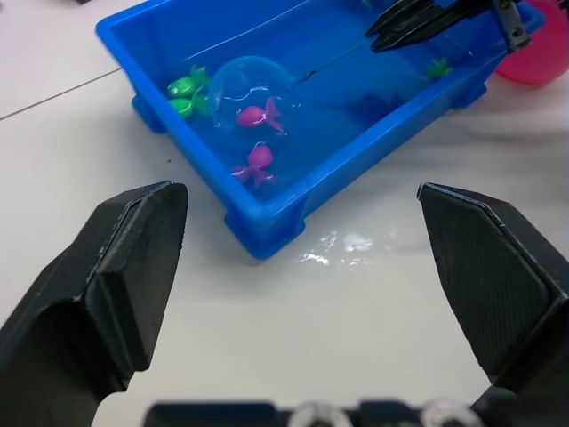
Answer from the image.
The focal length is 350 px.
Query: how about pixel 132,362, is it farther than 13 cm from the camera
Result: No
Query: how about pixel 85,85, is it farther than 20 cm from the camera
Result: Yes
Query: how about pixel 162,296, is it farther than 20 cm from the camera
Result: No
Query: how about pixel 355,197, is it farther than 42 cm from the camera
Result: No
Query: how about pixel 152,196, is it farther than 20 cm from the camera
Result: No
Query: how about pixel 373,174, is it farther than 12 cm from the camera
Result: Yes
